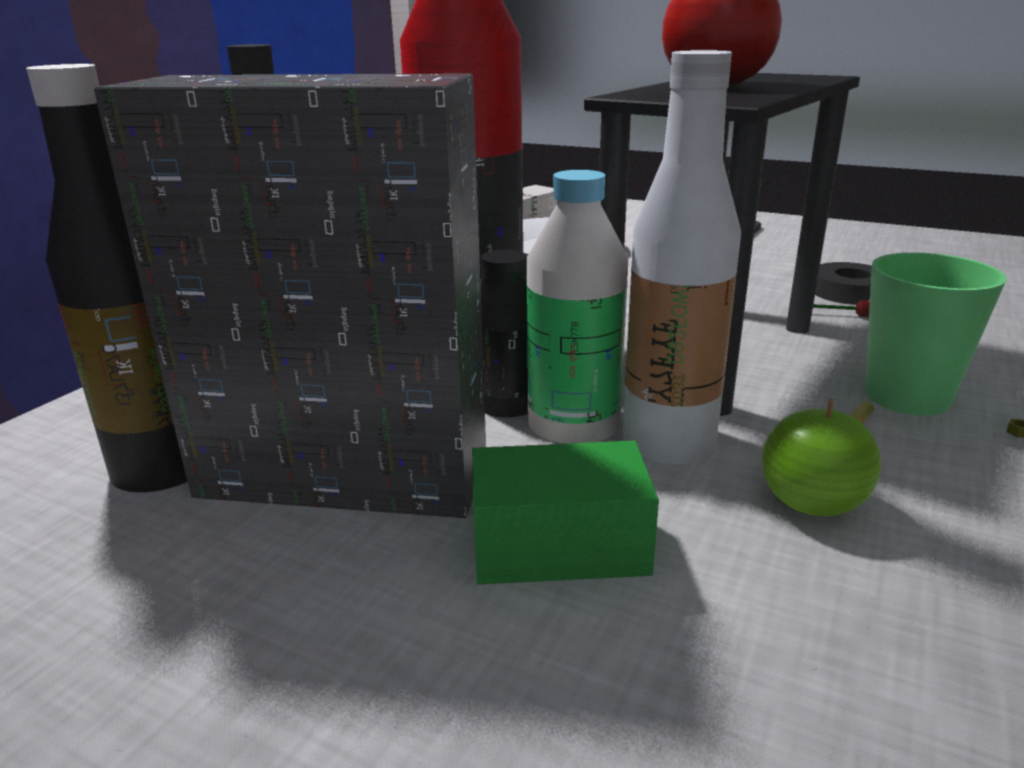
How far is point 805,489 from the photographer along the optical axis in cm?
40.3

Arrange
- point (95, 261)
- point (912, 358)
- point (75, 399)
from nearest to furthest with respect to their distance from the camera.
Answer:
point (95, 261)
point (912, 358)
point (75, 399)

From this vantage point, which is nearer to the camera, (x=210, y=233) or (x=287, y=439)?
(x=210, y=233)

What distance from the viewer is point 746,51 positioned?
19.62 inches

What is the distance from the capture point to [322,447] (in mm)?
422

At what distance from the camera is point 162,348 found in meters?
0.409

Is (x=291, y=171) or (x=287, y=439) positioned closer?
(x=291, y=171)

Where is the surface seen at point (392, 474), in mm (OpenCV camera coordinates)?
(-65, 49, 423)

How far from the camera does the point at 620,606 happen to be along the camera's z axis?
366mm

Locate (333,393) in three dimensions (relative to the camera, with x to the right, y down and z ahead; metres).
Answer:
(-0.093, 0.005, 0.406)

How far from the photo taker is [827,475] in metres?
0.396

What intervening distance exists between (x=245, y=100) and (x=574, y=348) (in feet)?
0.740

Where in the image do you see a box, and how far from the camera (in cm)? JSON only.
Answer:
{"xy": [310, 281], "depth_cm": 37.9}

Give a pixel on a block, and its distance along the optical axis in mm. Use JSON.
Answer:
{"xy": [563, 512], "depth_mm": 364}

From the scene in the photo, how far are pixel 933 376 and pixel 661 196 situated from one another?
9.25 inches

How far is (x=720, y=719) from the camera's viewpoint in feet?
1.010

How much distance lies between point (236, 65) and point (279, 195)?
24.0cm

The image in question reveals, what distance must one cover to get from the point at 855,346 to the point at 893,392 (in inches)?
4.42

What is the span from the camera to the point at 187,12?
0.859 metres
